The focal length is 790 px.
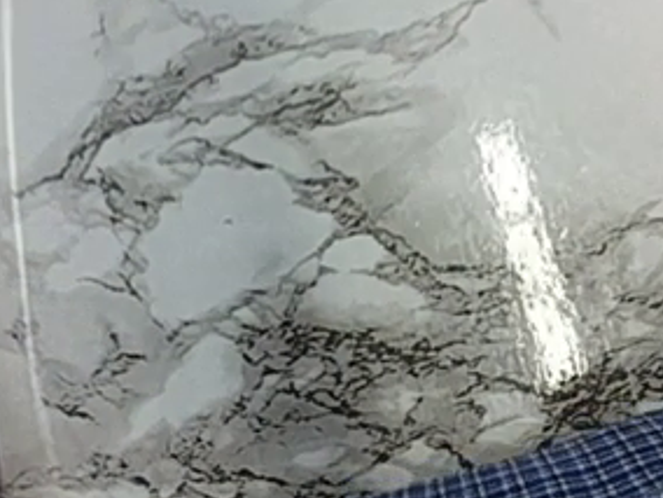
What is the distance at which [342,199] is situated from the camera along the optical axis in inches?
8.81

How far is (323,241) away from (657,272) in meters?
0.10

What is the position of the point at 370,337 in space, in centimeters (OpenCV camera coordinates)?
(1.0, 2.4, 21.7)

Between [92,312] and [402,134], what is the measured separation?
0.11 m

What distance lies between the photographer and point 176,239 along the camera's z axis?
0.23m

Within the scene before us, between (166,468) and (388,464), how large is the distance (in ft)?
0.21

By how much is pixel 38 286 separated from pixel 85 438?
0.156 feet

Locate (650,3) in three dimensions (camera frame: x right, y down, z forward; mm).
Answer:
(98, -75, 221)

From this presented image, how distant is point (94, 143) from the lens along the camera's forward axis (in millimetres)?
237

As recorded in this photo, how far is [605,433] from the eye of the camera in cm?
19.3

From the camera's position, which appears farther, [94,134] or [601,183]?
[94,134]

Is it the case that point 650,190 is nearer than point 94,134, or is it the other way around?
point 650,190

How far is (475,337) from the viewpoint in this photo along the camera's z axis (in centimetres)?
21.3

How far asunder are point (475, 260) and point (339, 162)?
0.05 m

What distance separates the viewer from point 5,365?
0.23m

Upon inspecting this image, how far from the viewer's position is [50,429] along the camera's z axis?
0.23 meters

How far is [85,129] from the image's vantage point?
23.9 centimetres

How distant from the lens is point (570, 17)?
22.3 centimetres

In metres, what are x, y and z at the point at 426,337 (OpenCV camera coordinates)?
(0.026, 0.024, 0.215)

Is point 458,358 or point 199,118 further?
point 199,118

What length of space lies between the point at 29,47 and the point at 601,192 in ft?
0.62
